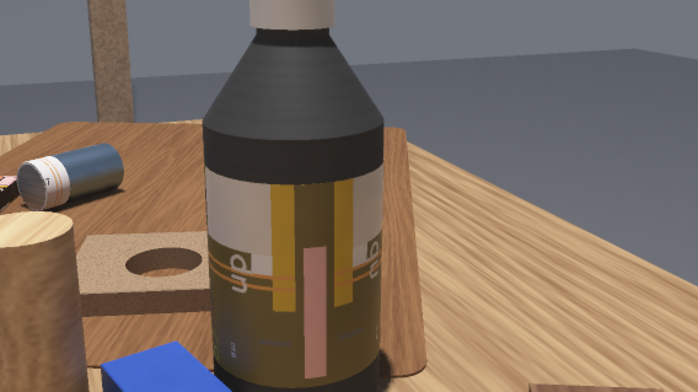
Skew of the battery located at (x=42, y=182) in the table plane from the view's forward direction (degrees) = 35
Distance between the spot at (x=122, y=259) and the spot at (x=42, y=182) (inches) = 5.0
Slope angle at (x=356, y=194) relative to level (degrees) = 90
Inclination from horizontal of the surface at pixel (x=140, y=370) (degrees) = 0
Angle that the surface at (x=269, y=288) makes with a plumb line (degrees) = 0
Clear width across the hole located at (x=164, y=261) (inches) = 1.5
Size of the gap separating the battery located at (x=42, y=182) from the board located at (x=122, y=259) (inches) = 3.1
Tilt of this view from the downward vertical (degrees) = 72
